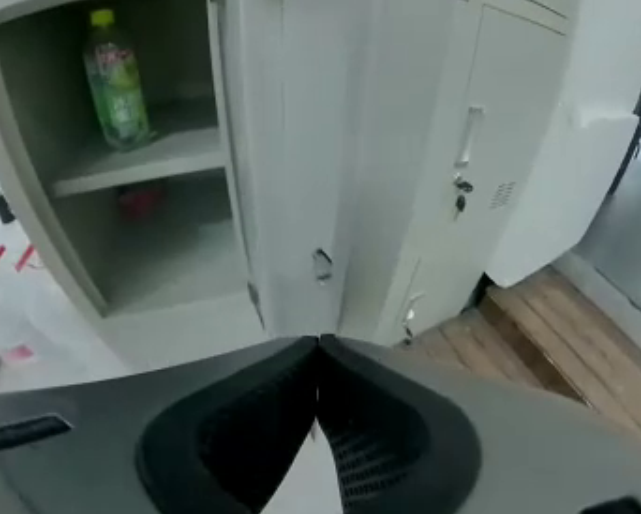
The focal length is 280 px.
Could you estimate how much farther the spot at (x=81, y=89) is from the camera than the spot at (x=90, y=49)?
about 10.8 cm
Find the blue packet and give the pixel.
This image doesn't seem to have a blue packet in it.
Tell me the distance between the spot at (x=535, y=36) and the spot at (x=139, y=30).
about 76.3 cm
